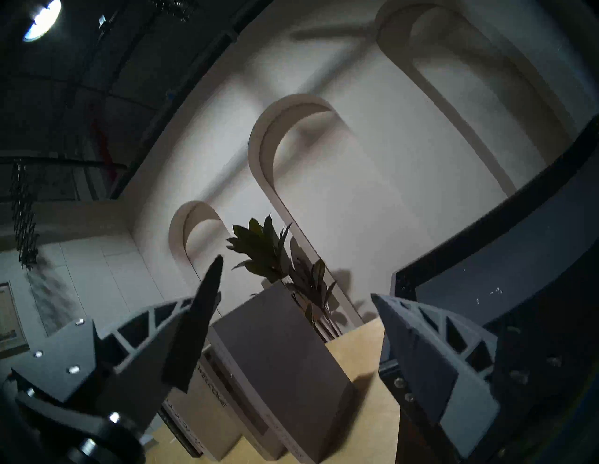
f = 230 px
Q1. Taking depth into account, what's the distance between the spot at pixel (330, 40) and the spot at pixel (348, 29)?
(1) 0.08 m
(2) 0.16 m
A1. 2

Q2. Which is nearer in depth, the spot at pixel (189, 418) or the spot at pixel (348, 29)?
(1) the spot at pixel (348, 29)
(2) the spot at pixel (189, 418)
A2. 2

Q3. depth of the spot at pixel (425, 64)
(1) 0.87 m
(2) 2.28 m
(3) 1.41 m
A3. 3

